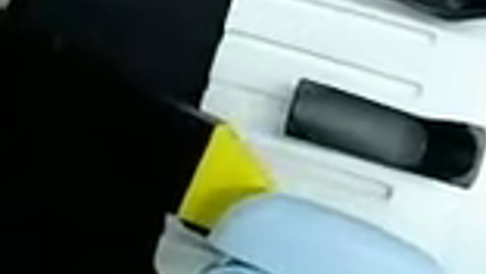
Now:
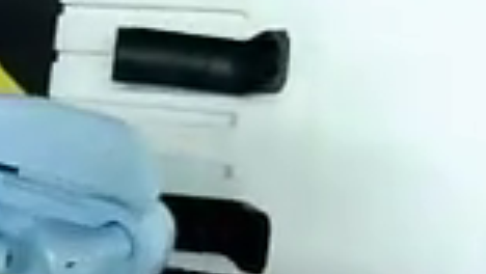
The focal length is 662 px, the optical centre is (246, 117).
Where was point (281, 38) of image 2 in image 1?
[480, 136]
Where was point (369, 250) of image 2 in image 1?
out of view
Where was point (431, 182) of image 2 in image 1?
out of view
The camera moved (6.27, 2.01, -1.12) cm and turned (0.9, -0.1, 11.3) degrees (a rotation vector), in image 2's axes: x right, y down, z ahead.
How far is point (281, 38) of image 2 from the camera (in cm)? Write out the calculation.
In image 1: (480, 136)
Lens distortion: too large to triangulate
Depth by eye ≈ 21.0 cm
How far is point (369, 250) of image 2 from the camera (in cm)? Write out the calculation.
In image 1: out of view, so can't triangulate
Depth by eye ≈ 23.9 cm
